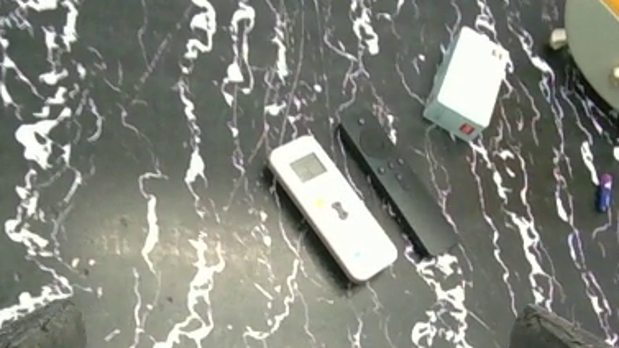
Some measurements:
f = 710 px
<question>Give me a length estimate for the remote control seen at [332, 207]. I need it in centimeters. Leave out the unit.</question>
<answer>13.2</answer>
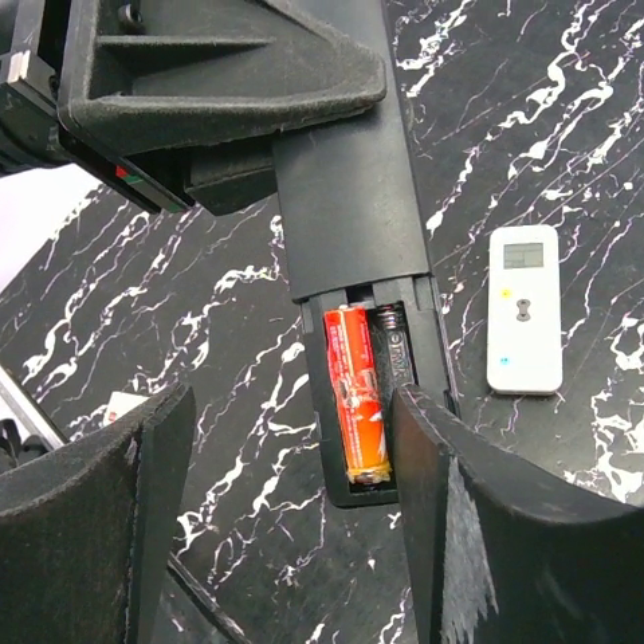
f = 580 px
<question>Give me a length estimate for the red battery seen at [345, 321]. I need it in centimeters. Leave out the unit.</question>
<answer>4.2</answer>
